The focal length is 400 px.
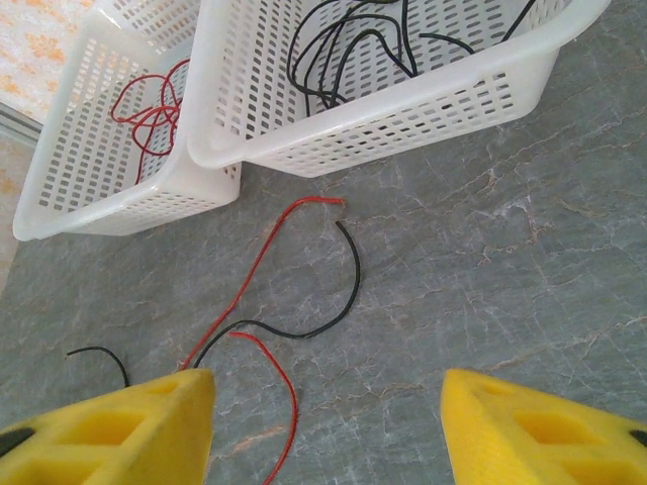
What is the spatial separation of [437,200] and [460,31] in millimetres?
145

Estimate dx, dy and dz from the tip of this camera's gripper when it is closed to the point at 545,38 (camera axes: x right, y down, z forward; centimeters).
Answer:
(9.4, -12.2, 7.7)

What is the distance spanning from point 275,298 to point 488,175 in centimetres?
19.3

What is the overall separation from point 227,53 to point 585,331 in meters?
0.33

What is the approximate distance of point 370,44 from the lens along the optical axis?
36.5 cm

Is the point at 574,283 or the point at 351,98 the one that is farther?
the point at 351,98

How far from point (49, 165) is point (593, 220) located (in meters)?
0.53

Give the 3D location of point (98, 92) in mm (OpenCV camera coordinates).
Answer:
(-297, -191, 508)

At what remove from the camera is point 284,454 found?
0.932 feet

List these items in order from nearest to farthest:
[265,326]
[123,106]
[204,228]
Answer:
1. [265,326]
2. [204,228]
3. [123,106]

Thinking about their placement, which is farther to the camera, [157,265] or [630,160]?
[157,265]

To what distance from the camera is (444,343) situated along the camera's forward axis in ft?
0.83

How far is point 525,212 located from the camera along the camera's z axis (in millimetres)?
252

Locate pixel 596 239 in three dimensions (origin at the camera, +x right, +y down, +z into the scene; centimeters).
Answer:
(15.6, 0.0, 22.7)

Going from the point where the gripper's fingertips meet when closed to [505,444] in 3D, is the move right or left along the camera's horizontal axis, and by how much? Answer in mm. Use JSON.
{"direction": "right", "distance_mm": 28}

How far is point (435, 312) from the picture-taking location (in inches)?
10.31

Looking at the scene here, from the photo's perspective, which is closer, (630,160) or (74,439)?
(74,439)

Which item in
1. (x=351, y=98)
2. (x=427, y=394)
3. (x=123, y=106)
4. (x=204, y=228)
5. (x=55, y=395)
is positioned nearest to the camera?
(x=427, y=394)

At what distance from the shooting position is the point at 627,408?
0.20 m

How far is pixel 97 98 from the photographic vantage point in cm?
50.5

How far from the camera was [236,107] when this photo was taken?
0.32 meters

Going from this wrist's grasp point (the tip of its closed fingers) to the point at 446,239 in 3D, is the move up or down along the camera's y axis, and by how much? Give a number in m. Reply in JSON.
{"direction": "up", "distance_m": 0.035}

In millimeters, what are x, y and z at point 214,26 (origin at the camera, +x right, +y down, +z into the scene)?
(-95, -179, 330)

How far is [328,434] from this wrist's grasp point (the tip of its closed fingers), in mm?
206

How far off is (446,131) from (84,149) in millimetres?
433

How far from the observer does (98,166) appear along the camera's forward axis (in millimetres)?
484

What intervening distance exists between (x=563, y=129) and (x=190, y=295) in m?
0.34
